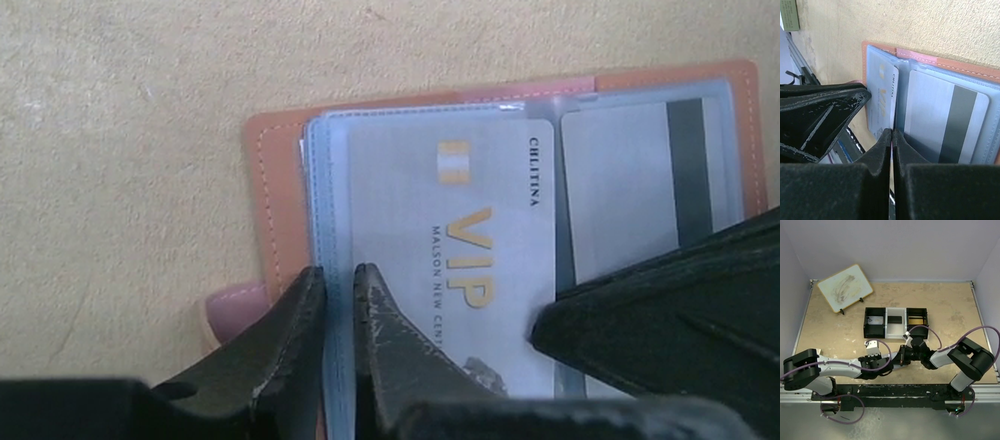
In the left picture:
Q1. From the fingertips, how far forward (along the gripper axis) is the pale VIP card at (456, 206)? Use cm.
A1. Looks like 1.8 cm.

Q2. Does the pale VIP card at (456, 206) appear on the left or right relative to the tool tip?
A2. From what I can see, right.

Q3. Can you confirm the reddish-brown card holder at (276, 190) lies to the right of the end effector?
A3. no

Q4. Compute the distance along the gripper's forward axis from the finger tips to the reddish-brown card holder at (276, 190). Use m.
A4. 0.020 m forward.

